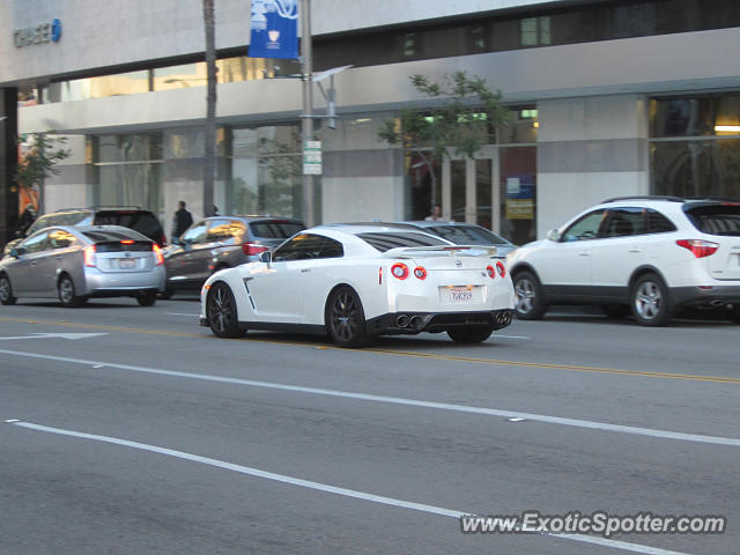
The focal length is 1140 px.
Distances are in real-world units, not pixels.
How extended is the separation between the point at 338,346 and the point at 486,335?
1837 mm

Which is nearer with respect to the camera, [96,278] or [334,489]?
[334,489]

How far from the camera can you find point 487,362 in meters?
11.8

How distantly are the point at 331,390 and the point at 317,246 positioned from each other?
4077 mm

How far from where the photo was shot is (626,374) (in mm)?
10828

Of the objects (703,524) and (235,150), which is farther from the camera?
(235,150)

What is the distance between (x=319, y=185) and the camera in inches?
1335

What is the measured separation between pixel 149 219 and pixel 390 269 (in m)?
15.1

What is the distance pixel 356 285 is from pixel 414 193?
18400mm

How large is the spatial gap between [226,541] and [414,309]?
725 centimetres

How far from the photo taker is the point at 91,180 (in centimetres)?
4325

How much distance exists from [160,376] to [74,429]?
9.05 feet

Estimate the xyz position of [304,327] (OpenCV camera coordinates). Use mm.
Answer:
(-794, 611, 13836)

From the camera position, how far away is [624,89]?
25.1 metres

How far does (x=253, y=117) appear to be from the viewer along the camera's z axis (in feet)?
111

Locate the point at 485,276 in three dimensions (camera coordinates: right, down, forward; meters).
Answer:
(1.32, -0.01, 13.05)

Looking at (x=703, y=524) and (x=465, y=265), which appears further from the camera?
(x=465, y=265)

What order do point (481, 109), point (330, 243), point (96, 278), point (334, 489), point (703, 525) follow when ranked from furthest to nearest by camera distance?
point (481, 109) → point (96, 278) → point (330, 243) → point (334, 489) → point (703, 525)

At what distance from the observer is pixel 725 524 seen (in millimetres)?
5484

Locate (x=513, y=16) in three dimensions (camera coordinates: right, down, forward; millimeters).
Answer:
(3499, -6337, 27672)

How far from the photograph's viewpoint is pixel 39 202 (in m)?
44.4

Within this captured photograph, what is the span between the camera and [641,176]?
25828mm

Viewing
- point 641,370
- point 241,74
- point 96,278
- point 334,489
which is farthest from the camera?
point 241,74
